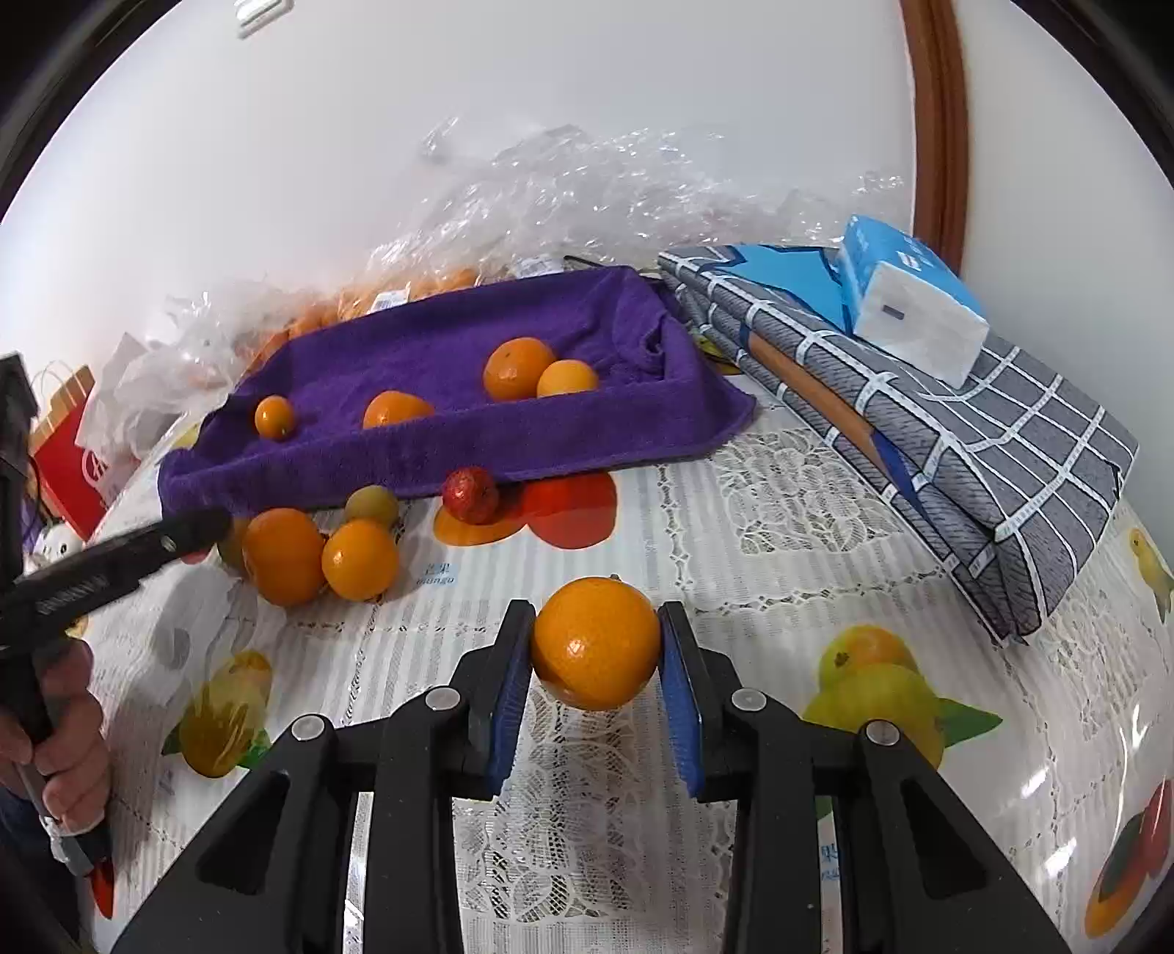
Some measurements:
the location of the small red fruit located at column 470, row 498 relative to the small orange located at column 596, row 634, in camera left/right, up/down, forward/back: 0.052 m to the left, 0.031 m up and 0.084 m forward
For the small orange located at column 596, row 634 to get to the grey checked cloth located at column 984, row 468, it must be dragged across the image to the right.
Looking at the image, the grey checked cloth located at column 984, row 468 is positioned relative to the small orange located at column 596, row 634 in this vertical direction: up.
